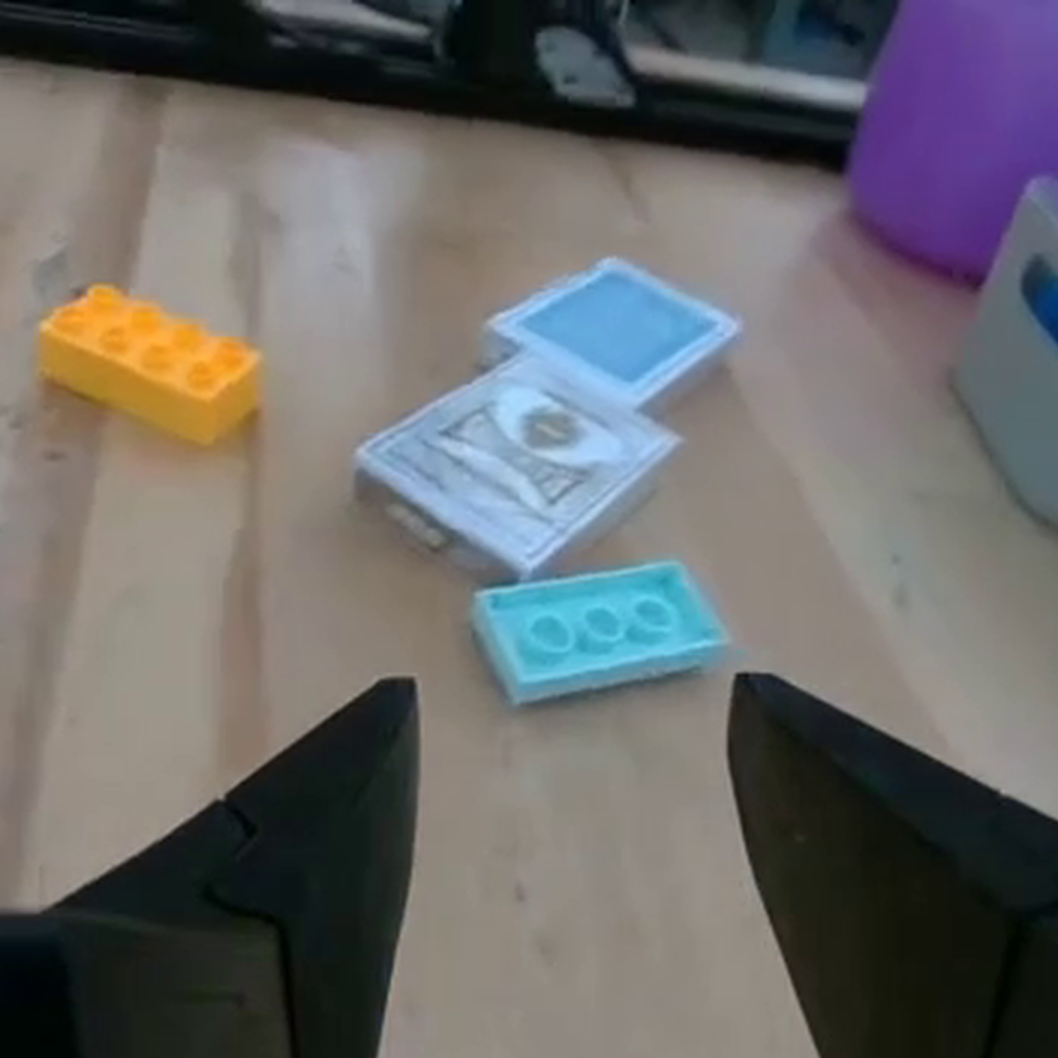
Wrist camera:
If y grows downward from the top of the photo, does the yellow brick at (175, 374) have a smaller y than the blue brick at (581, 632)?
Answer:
yes
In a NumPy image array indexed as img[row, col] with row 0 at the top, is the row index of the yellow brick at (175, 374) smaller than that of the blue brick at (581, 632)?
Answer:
yes
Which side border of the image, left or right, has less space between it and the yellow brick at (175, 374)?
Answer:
left
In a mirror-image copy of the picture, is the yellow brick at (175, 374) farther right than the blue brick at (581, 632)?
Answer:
yes
